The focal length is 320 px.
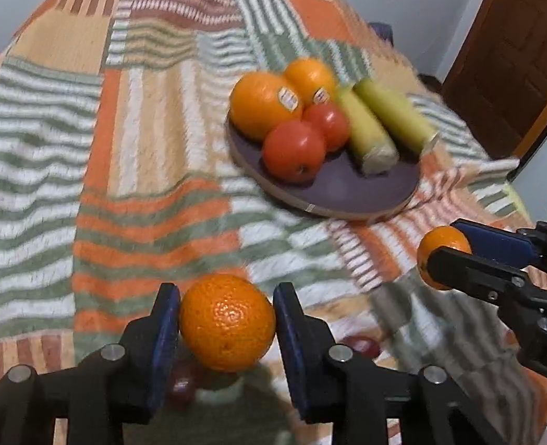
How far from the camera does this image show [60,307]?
0.15 meters

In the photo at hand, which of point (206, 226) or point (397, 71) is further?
point (397, 71)

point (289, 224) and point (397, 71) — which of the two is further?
point (397, 71)

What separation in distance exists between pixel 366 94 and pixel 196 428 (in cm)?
32.8

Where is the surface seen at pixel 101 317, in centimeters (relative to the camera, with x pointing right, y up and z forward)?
(-9.4, -5.4, 15.4)

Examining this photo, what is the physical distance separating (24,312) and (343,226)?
0.23 meters

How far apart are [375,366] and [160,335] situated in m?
0.06

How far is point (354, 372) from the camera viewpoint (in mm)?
74

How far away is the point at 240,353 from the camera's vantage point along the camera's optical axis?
102 millimetres

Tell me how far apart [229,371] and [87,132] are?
0.850ft

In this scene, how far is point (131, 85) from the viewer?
0.31 m

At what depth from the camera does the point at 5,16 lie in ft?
2.34

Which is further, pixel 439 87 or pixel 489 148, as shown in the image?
pixel 439 87

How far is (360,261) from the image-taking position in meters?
0.23

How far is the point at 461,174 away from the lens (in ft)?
0.99

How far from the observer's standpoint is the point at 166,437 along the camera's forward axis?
12.8 centimetres

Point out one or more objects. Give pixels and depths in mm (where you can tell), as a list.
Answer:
- patchwork cloth [30,167]: 207 mm
- wooden door [541,31]
- dark plate [348,188]: 275 mm
- smaller orange [437,242]: 151 mm

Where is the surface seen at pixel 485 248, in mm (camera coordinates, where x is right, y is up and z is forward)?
(121, -16, 152)
